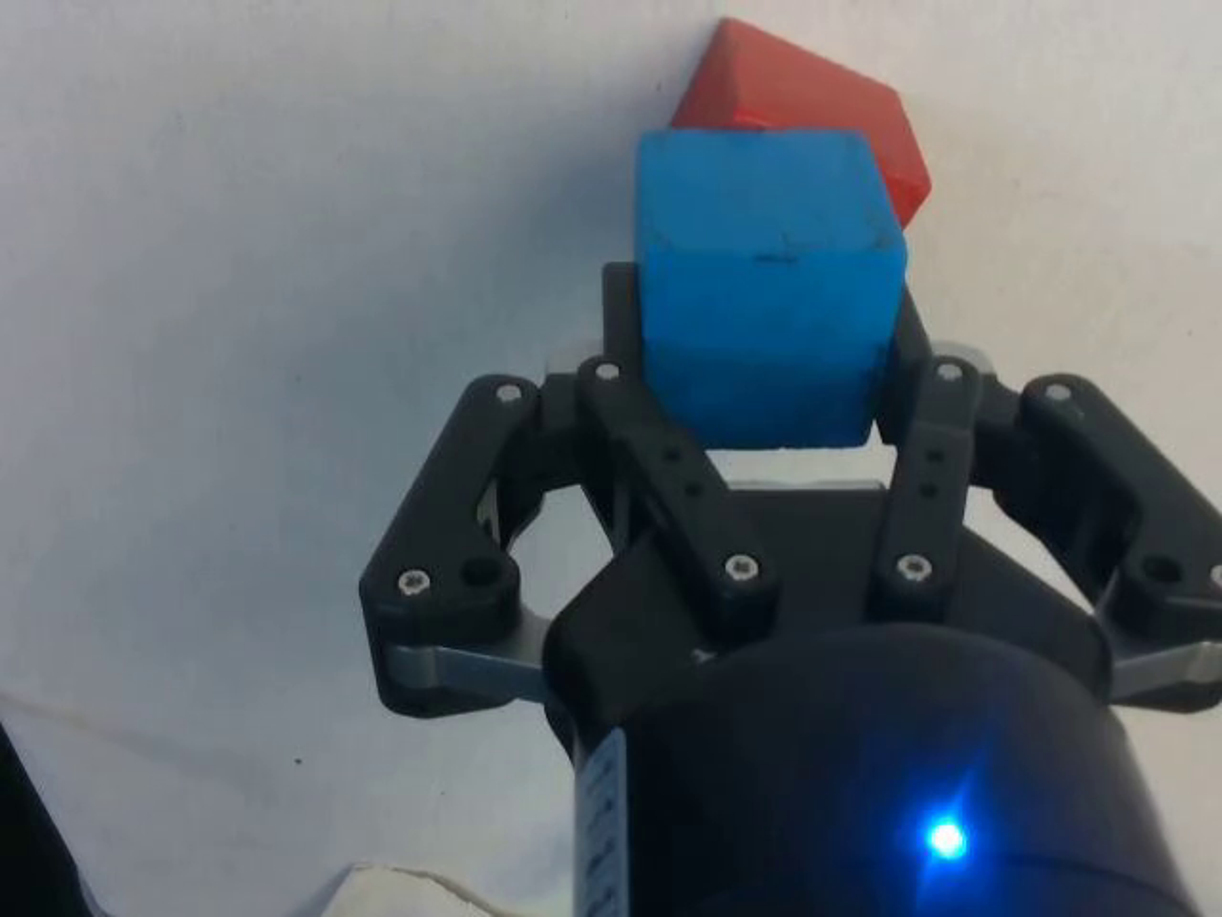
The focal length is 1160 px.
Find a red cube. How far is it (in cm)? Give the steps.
Location: (820, 107)
Edges: (697, 68), (926, 169)
Size in pixels = √((926 - 697)² + (169 - 68)²) = 250 px
Actual size ≈ 6.2 cm
Depth = focal length · actual size / size in pixels = 1160 · 6.2 / 250 = 28.8 cm
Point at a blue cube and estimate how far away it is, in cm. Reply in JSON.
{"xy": [772, 266], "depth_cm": 18.9}
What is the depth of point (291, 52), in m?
0.29
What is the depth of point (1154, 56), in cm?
29.2
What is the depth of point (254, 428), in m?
0.38
